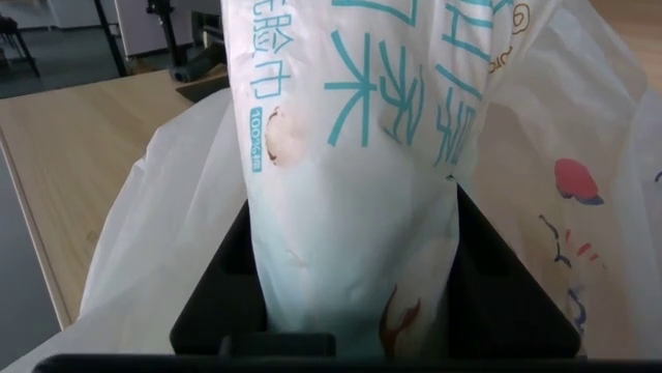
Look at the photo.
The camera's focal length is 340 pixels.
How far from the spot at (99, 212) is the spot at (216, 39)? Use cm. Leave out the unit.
43.2

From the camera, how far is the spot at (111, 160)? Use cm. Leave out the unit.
33.0

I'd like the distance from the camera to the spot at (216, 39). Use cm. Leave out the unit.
58.7

